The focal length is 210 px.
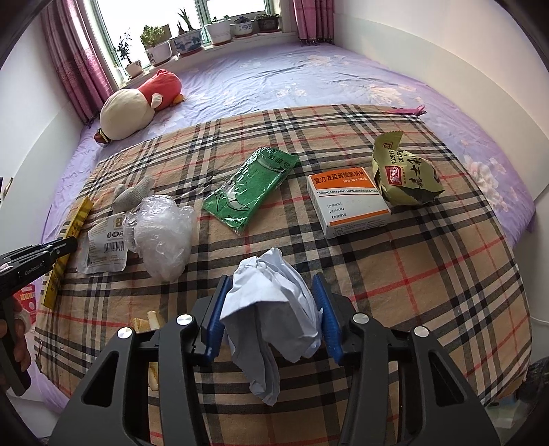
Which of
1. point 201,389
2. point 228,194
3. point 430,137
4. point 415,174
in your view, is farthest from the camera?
point 430,137

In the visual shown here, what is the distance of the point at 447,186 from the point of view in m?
0.157

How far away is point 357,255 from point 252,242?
0.074 metres

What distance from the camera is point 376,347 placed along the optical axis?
58mm

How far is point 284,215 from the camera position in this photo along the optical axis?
0.161m

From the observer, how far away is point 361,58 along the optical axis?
3.359 feet

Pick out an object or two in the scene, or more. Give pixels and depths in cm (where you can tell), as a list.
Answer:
- green packet (250,192): 16.8 cm
- white pouch (103,247): 15.0 cm
- clear plastic wad (161,233)
- gold box (77,220)
- olive snack wrapper (405,178): 11.7 cm
- orange-white medicine box (347,202): 14.0 cm

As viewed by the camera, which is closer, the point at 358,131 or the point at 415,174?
the point at 415,174

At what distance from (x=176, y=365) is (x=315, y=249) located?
112 millimetres

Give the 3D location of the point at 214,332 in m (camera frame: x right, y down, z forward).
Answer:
(-0.024, 0.043, 0.074)

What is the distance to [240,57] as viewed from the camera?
3.842 feet

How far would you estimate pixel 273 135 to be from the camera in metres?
0.231

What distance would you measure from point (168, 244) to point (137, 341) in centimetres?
6.8

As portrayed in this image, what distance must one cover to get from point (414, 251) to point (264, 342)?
0.121 metres

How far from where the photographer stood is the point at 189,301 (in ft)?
0.429

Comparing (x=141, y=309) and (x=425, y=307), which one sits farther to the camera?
(x=141, y=309)

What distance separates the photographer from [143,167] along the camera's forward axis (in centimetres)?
24.1

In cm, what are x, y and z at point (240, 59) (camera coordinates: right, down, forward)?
(-24.1, -120.0, 116.0)
